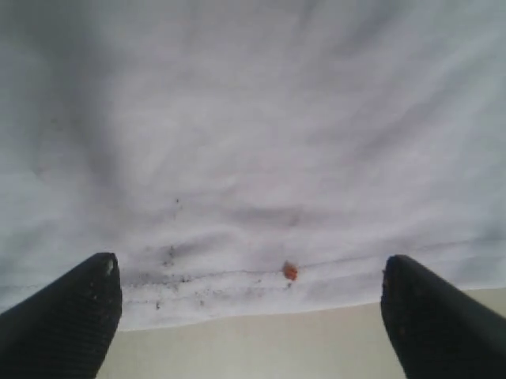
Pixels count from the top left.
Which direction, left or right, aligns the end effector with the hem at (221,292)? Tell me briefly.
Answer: Looks like left.
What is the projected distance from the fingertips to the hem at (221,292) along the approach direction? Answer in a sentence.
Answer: The hem at (221,292) is 0.027 m ahead.
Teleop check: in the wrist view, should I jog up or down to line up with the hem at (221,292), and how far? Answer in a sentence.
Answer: The hem at (221,292) is 0.027 m down.
